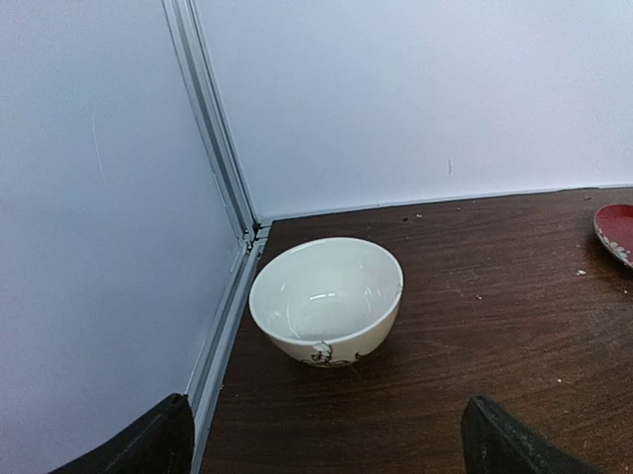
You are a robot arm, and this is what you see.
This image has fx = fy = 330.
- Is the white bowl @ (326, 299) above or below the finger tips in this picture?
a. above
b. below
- a
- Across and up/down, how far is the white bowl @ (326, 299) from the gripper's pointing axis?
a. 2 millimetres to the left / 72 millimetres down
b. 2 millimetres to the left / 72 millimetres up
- a
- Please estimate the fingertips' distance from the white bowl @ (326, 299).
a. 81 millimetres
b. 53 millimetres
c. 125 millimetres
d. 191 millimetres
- d
